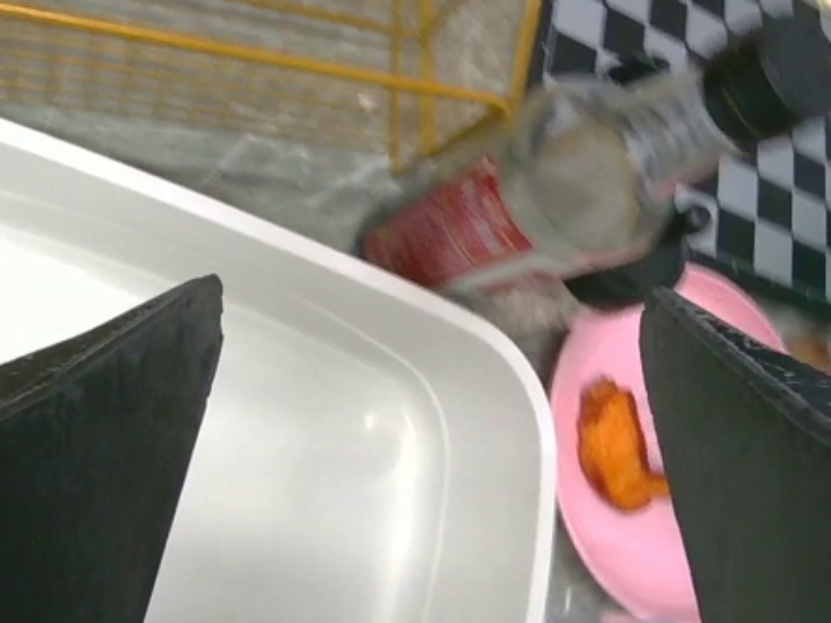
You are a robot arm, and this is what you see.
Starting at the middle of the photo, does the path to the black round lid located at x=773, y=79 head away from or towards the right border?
Towards.

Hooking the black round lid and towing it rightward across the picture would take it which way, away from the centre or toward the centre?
Away from the centre.

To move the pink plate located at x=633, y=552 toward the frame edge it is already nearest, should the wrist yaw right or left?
Left.

